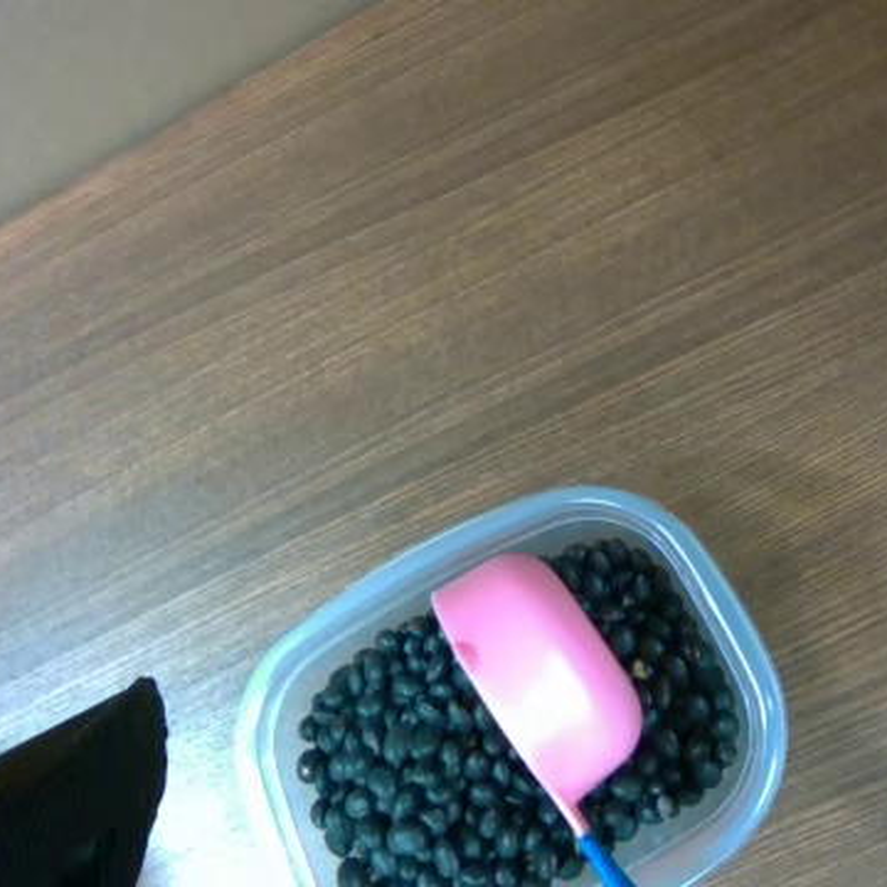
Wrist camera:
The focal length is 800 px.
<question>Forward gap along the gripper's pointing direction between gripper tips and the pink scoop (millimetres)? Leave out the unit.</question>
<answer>96</answer>
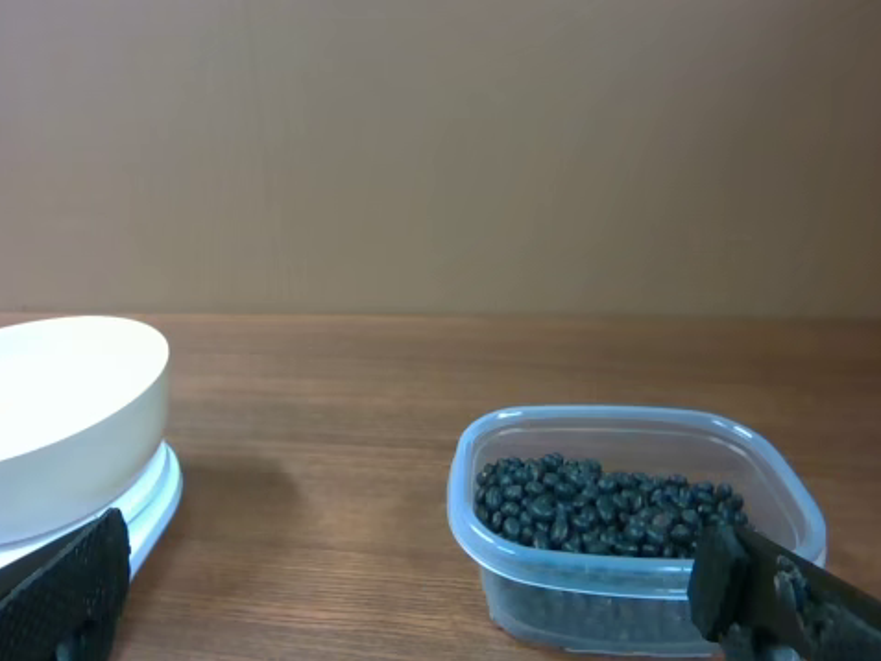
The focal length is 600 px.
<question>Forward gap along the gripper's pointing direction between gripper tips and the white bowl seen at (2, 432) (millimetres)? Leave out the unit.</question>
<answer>239</answer>
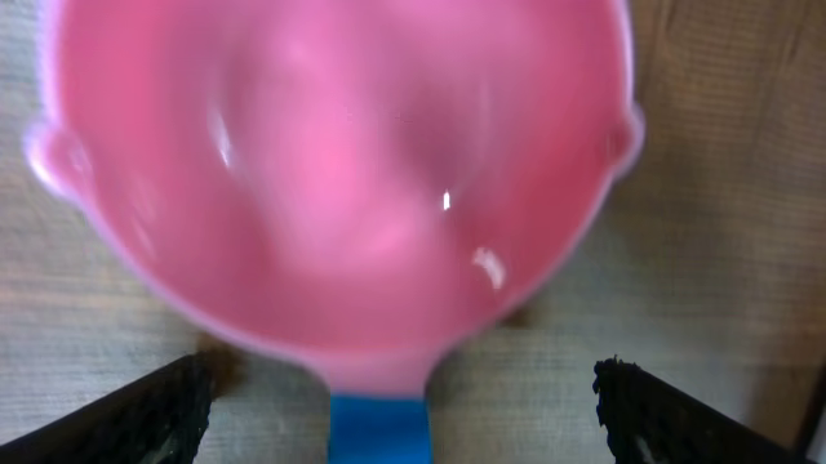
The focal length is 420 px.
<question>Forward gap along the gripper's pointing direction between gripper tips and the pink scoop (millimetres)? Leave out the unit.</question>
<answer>18</answer>
